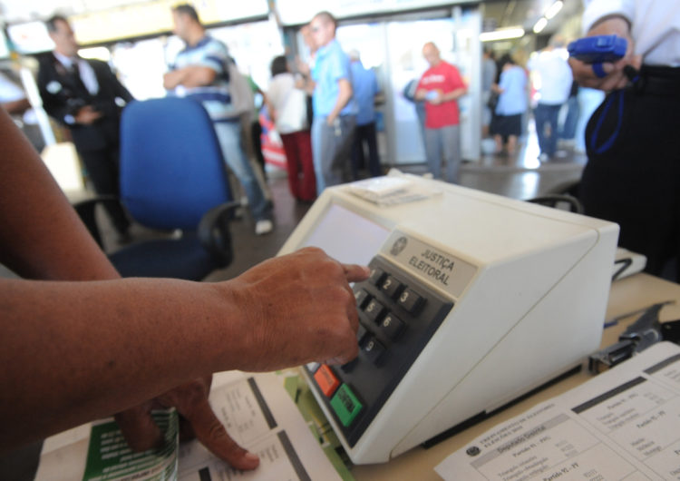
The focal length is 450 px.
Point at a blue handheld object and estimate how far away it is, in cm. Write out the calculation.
Pixel: (598, 49)
Endpoints: (568, 50), (627, 46)
Apparent span = √((627 − 568)² + (50 − 46)²) = 59 px
Physical span ≈ 11.8 cm
Depth = focal length × physical span ÷ apparent span = 450 × 11.8 ÷ 59 = 90.0 cm
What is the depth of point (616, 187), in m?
1.031
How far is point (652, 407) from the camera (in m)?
0.592
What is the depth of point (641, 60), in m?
0.963
